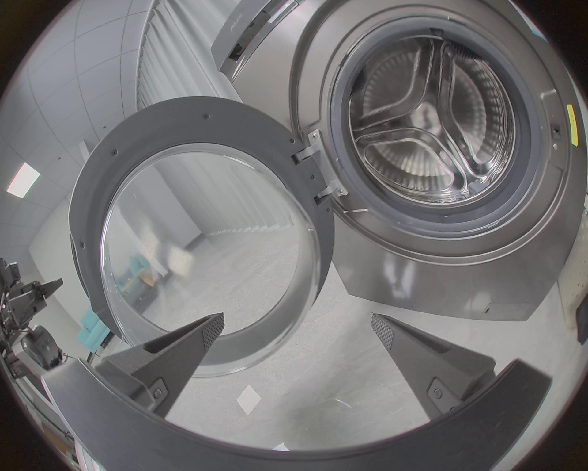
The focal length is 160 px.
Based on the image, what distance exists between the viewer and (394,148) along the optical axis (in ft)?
1.318

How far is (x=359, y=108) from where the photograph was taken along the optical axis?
38.9 cm

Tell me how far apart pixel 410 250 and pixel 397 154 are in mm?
316

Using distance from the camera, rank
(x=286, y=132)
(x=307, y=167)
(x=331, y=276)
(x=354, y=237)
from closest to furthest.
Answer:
(x=286, y=132)
(x=307, y=167)
(x=354, y=237)
(x=331, y=276)

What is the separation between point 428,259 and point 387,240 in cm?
9.4

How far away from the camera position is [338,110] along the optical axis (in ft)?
0.654

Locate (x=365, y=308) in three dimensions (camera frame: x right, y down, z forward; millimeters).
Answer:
(244, 252, 489)

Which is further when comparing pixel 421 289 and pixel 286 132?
pixel 421 289

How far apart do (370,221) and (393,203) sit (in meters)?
0.056

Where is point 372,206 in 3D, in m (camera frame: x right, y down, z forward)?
(0.146, -0.054, 0.277)

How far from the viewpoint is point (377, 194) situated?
0.274 meters

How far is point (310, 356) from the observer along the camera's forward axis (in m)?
0.444

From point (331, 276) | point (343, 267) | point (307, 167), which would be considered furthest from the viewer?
point (331, 276)

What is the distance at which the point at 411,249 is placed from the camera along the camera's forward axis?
0.897ft

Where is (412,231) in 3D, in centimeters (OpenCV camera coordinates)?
(21.5, -0.8, 24.9)

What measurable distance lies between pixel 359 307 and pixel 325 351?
18.9 centimetres

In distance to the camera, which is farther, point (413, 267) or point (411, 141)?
point (411, 141)

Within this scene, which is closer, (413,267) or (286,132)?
(286,132)

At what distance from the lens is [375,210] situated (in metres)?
0.278

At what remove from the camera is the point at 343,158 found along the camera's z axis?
25.1 centimetres

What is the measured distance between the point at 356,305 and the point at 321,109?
0.575 metres

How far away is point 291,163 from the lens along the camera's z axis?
9.14 inches

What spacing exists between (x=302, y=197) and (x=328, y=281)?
0.528 metres
